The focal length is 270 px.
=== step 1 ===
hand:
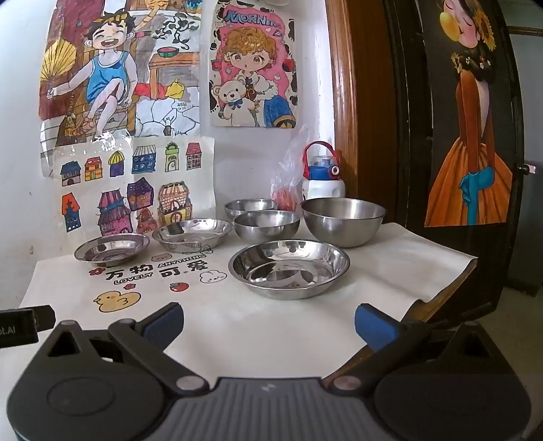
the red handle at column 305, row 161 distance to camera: 66.0 centimetres
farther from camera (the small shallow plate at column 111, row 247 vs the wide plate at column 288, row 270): the small shallow plate
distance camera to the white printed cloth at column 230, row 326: 27.5 centimetres
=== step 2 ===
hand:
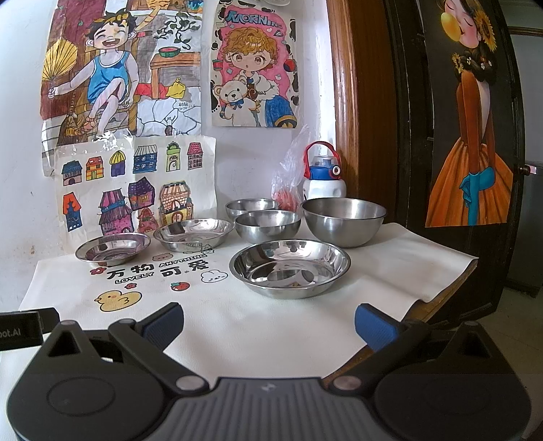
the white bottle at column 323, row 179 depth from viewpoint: 65.3 centimetres
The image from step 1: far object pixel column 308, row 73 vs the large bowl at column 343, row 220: pixel column 308, row 73
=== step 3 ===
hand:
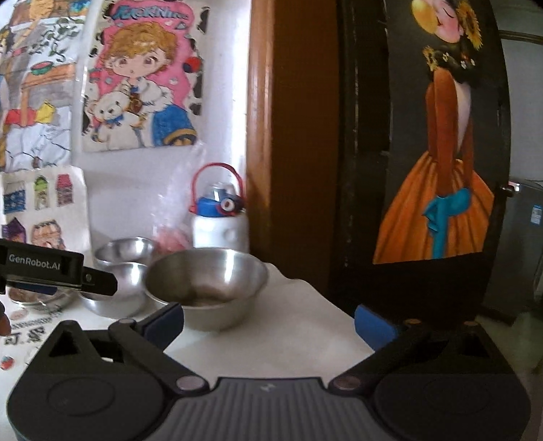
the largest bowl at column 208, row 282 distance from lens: 40.1 centimetres
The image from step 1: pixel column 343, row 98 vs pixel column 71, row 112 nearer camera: pixel column 71, row 112
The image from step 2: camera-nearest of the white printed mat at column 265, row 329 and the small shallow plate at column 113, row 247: the white printed mat
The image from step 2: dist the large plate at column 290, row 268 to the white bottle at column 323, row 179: 32.4 centimetres
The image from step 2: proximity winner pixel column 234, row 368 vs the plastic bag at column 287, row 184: pixel column 234, row 368
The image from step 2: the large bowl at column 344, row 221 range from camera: 43.4 centimetres
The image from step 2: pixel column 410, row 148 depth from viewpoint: 78.8 centimetres
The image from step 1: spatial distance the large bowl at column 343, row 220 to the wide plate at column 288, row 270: 12.4 centimetres
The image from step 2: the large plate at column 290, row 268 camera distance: 40.0 centimetres
